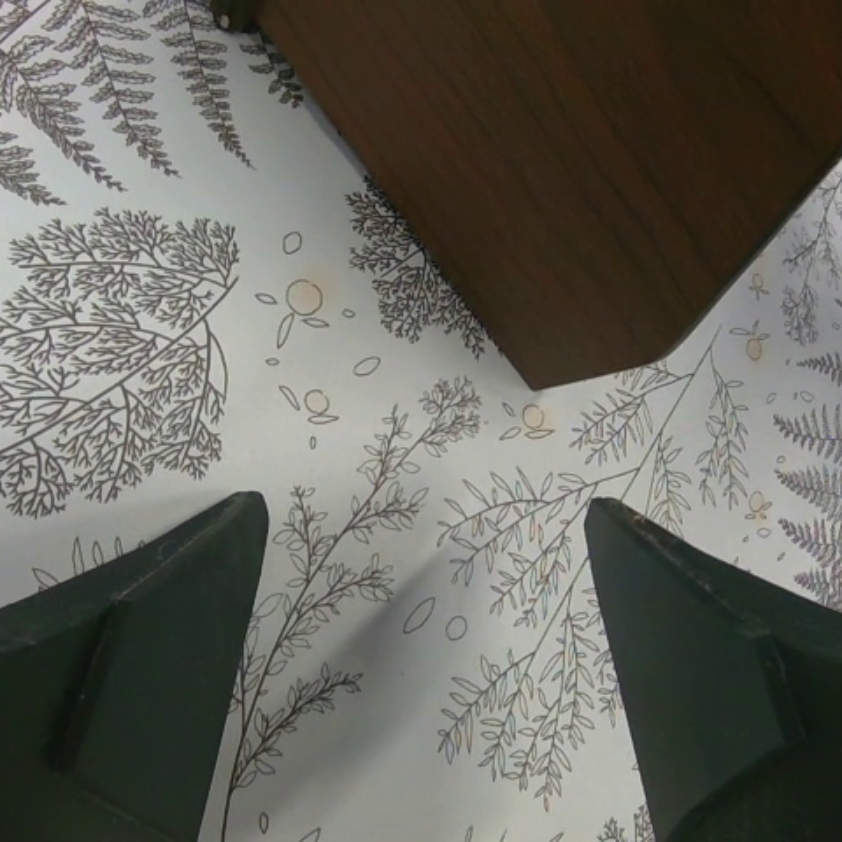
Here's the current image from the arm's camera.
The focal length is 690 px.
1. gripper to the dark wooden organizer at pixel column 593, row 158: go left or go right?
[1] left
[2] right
[2] right
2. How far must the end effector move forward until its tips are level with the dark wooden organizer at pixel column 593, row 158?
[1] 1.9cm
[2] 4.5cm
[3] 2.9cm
[2] 4.5cm
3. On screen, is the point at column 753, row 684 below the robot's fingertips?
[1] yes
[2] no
[1] yes
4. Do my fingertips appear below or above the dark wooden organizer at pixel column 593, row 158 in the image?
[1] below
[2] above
[1] below
